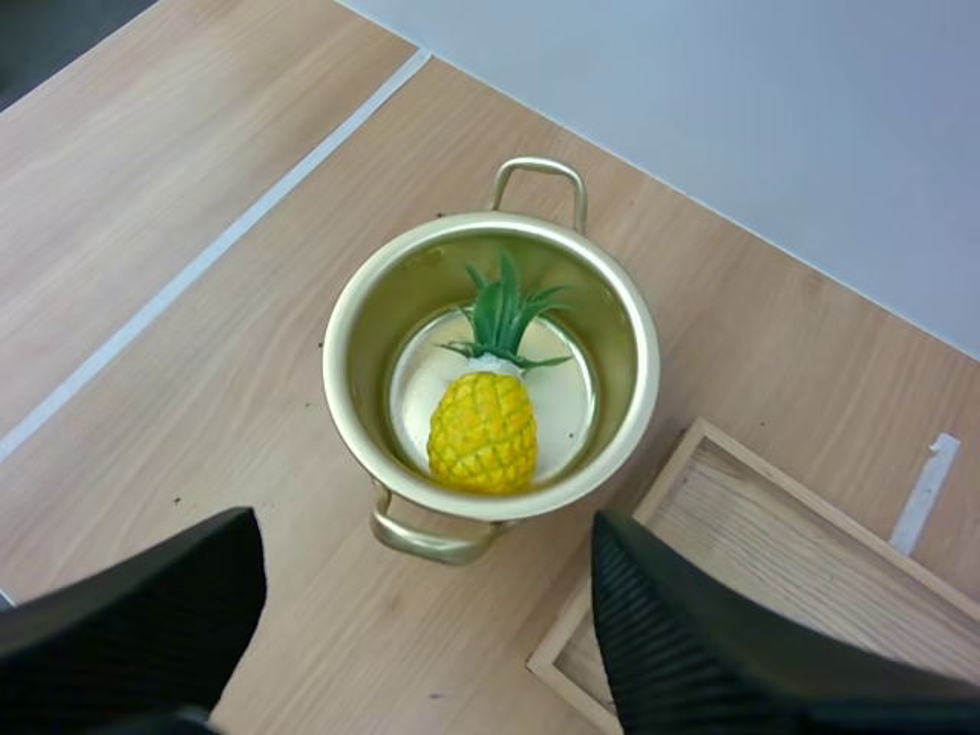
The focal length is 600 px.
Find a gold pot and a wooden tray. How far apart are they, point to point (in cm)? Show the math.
Gold pot: pixel (386, 378), depth ≈ 34.8 cm
Wooden tray: pixel (720, 504), depth ≈ 32.6 cm
Difference in the image plane ≈ 20.0 cm
Depth difference = 34.8 - 32.6 = 2.2 cm
Total distance = √(difference in the image plane² + depth difference²) = √(20.0² + 2.2²) = 20.1 cm
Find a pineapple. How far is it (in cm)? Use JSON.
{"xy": [484, 427], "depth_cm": 29.1}
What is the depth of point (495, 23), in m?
0.403
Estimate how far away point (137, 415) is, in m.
0.354
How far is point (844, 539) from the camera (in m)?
0.313
